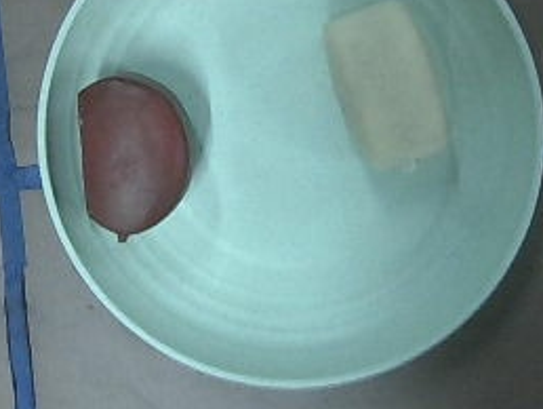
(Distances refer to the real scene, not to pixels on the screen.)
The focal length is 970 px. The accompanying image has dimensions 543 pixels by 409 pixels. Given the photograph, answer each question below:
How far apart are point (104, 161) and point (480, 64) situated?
15.1 centimetres

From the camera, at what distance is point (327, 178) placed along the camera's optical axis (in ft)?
1.302

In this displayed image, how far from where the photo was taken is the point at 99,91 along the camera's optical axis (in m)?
0.362

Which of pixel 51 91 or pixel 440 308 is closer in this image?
pixel 51 91

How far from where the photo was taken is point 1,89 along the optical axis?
39.9 centimetres

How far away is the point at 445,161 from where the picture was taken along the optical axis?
393mm

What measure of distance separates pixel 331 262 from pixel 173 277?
66 millimetres

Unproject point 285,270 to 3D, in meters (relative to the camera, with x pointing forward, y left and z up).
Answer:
(0.405, -0.006, -0.027)

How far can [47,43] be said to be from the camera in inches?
15.56

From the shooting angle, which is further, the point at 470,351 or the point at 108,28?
the point at 470,351

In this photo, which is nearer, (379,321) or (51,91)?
(51,91)

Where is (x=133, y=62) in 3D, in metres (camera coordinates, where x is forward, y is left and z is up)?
(0.389, 0.055, 0.057)

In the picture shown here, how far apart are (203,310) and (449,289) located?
10.2 centimetres

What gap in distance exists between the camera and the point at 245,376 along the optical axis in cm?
39.9

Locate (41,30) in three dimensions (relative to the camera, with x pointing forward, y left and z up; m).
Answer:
(0.394, 0.094, 0.071)

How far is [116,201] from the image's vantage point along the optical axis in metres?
0.364

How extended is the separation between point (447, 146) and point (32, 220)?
174 millimetres

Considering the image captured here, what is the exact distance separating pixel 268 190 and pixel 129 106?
72 millimetres

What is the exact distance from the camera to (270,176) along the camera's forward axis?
0.398 meters

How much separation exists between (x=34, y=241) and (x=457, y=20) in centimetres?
19.6

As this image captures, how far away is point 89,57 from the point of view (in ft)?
1.249
